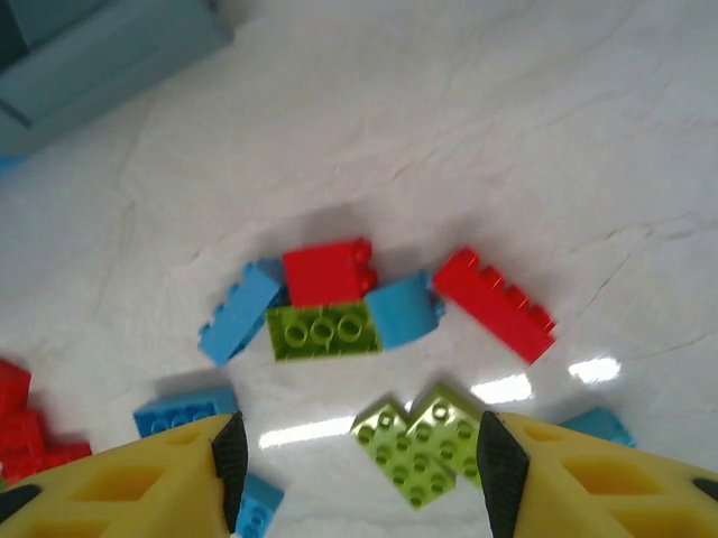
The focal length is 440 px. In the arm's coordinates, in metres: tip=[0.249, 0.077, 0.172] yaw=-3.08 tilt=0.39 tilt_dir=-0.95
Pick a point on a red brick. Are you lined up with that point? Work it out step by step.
Red brick: pixel (494, 303)
Going straight down, the gripper lands at: (416, 303)
Error right in the image ≈ 0.038 m
Error up in the image ≈ 0.003 m
Image right, in the arm's axes = (cos(yaw), sin(yaw)) = (cos(-3.08), sin(-3.08)) = (-0.998, -0.062)
Image up, in the arm's axes = (-sin(yaw), cos(yaw)) = (0.062, -0.998)
Move = error right * image right + error up * image up = 0.038 * (-0.998, -0.062) + 0.003 * (0.062, -0.998) = (-0.038, -0.005) m
New position = tip + move = (0.249, 0.077) + (-0.038, -0.005) = (0.211, 0.072) m
Length of the move = sqrt((-0.038)^2 + (-0.005)^2) = 0.038 m
Lined up (within 0.02 m)? 0.038 >= 0.02, so no
